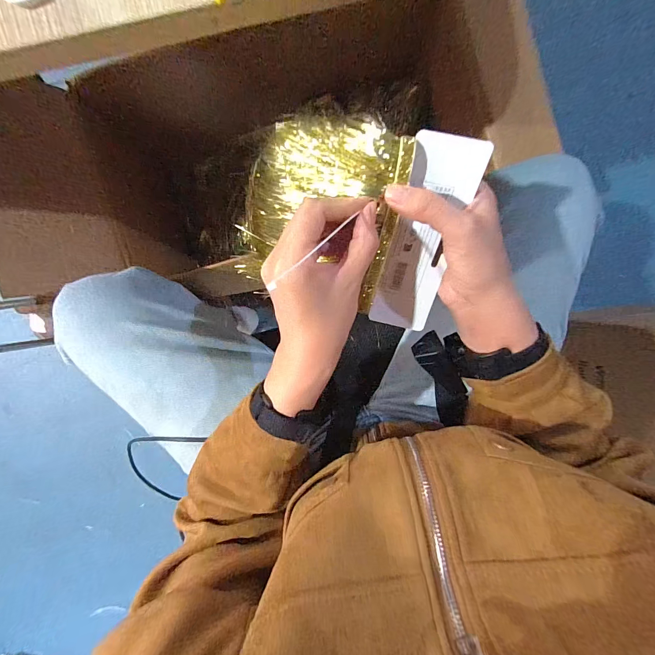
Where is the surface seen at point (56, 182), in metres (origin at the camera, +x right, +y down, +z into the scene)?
(-0.399, -0.213, 0.475)

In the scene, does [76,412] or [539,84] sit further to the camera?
[76,412]

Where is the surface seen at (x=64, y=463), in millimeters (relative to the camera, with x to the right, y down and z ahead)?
(-1016, 526, 1245)

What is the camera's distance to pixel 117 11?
0.766ft

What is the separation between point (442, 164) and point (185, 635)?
1.185 feet

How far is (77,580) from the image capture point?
1210 mm

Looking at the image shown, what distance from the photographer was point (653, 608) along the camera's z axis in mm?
159

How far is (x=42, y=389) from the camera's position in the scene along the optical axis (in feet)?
3.900

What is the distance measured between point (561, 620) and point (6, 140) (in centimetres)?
72.7

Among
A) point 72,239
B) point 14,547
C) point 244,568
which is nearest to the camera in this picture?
point 244,568

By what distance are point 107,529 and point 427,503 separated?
1.595 metres

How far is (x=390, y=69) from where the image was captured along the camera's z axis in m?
0.668

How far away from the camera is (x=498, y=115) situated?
0.540 m

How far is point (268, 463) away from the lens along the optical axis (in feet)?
0.924

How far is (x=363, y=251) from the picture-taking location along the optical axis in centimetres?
23.5

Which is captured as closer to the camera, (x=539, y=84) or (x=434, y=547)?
(x=434, y=547)

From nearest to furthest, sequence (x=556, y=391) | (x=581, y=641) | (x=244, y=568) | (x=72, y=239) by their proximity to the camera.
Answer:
(x=581, y=641), (x=244, y=568), (x=556, y=391), (x=72, y=239)

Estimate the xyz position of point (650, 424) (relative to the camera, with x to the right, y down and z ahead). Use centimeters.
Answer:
(69.5, 20.9, 69.4)

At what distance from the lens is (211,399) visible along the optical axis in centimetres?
41.6

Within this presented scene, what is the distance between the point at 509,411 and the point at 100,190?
25.81 inches

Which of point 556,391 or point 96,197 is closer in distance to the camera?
point 556,391

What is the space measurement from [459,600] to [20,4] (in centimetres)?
48.9

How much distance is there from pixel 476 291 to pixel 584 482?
0.470 feet
